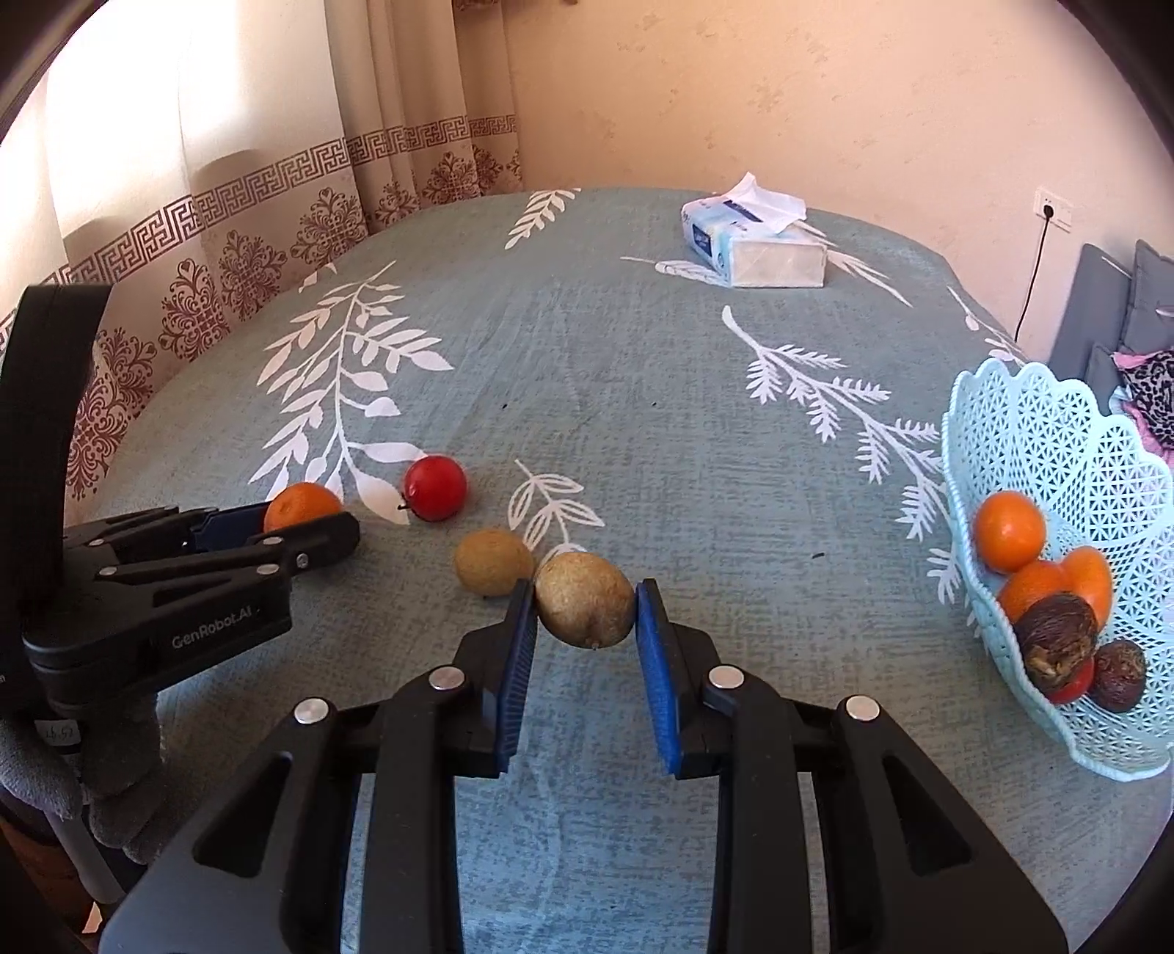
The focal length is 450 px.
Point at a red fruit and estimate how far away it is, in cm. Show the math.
Pixel: (434, 481)
Endpoints: (435, 455), (435, 521)
Apparent size = 521 - 455 = 66 px
True size: about 2.8 cm
Depth = focal length * true size / apparent size = 450 * 2.8 / 66 = 19.1 cm
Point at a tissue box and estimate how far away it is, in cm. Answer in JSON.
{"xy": [739, 246], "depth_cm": 29.7}
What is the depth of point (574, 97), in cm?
81.1
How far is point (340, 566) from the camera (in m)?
0.174
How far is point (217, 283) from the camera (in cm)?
37.2
